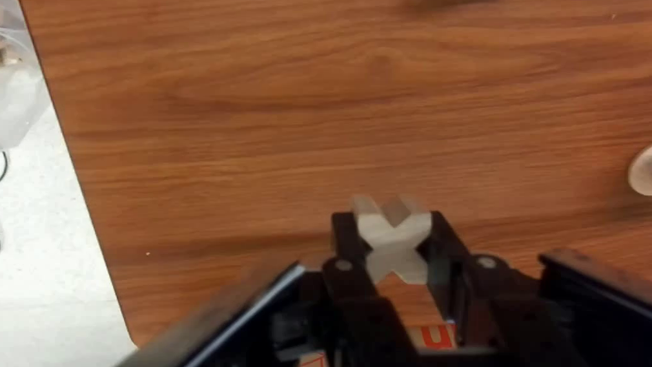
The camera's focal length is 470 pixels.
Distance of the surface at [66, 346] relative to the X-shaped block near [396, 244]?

144.7 centimetres.

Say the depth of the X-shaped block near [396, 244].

15.5 centimetres.

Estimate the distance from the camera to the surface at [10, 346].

130.5 centimetres.

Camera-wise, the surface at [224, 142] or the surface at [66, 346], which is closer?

The surface at [224, 142].

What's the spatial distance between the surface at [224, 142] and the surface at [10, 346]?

137.4 centimetres.

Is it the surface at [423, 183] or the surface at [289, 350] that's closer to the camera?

The surface at [289, 350].

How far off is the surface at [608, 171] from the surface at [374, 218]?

25.7 centimetres.

